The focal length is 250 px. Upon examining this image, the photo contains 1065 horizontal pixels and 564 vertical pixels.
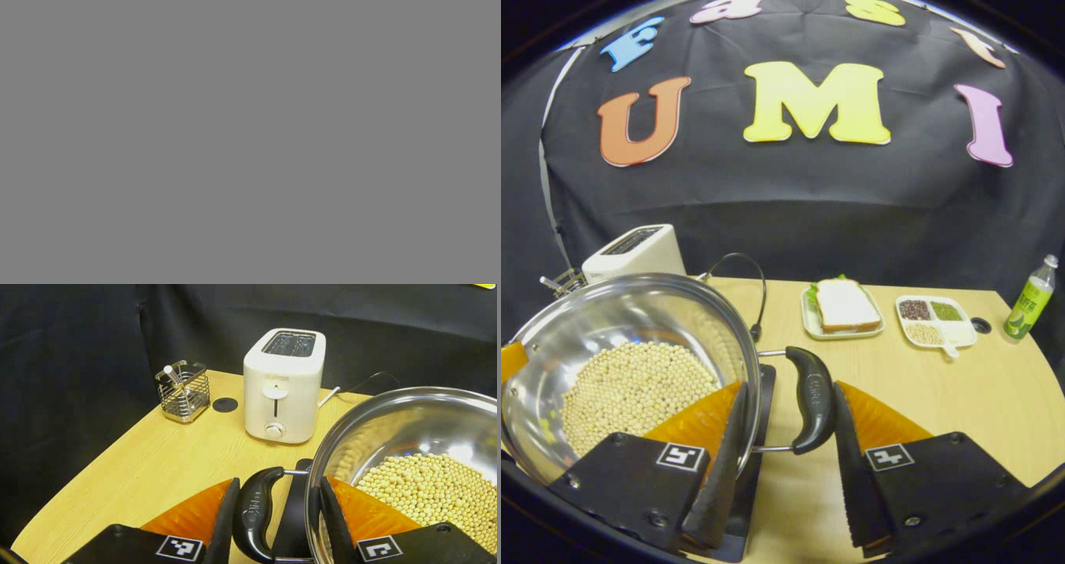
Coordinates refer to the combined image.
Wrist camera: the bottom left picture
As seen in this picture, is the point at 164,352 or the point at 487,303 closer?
the point at 487,303

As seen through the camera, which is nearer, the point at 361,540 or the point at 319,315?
the point at 361,540

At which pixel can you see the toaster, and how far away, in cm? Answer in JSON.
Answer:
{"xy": [283, 384], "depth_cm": 35.3}

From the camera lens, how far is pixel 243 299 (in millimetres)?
612

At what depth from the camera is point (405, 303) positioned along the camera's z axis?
1.572ft

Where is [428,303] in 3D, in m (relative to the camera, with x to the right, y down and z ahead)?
(0.483, -0.347, 0.455)

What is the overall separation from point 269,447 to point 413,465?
0.247 m

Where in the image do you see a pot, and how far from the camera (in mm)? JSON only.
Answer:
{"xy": [451, 457], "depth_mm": 204}

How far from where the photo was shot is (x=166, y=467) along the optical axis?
1.231 ft

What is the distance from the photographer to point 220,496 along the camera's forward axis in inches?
5.36

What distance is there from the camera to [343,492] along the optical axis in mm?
127

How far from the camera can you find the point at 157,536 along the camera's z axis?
8.3 centimetres

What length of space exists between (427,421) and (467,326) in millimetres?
572

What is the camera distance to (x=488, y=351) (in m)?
0.447

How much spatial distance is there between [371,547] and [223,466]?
0.323 meters

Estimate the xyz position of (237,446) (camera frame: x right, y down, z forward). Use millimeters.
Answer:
(-19, 44, 420)

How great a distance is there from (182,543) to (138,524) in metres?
0.261

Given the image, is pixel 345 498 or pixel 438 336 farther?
pixel 438 336

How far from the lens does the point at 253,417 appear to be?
413 millimetres
